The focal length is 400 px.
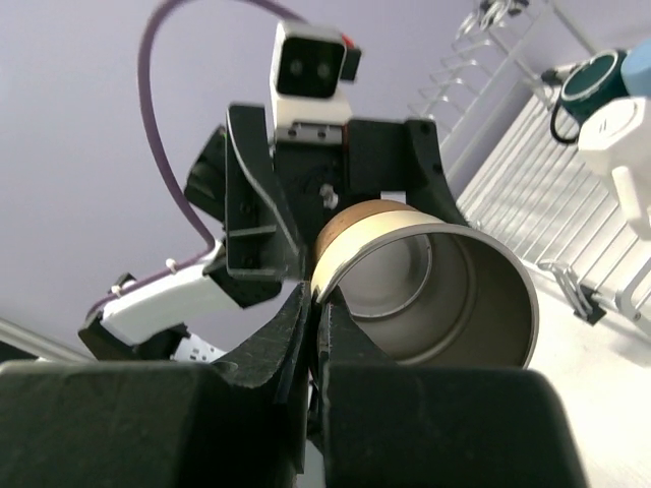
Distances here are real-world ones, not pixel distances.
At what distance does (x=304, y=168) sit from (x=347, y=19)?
0.611 meters

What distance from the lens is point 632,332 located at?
40.5 centimetres

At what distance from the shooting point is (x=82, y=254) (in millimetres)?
735

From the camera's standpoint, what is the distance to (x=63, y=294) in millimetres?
742

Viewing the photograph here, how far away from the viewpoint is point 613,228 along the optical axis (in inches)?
19.36

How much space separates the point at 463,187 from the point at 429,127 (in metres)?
0.632

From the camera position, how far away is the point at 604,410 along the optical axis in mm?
387

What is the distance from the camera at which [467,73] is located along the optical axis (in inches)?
32.40

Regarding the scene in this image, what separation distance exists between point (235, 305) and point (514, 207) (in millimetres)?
503

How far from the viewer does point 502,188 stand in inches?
28.66

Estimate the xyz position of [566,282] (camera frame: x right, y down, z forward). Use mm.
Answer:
(225, 39, 384)

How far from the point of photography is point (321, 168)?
0.868 ft

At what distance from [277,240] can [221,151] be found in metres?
0.137

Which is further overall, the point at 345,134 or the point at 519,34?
the point at 519,34

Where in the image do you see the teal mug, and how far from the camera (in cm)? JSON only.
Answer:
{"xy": [591, 86], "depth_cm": 46.6}

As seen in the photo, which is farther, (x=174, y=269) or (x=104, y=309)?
(x=104, y=309)

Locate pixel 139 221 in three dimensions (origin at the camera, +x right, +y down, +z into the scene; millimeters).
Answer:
(-361, -39, 744)

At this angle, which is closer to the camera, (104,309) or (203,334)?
(104,309)
